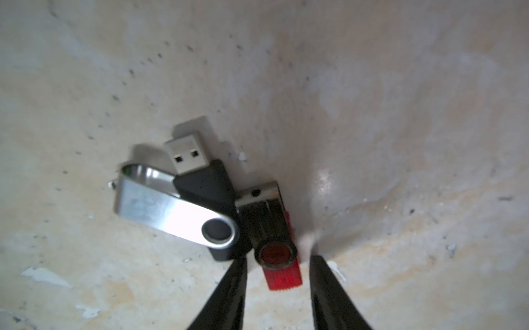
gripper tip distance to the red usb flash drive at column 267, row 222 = 3.6 centimetres.
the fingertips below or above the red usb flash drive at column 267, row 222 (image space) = Below.
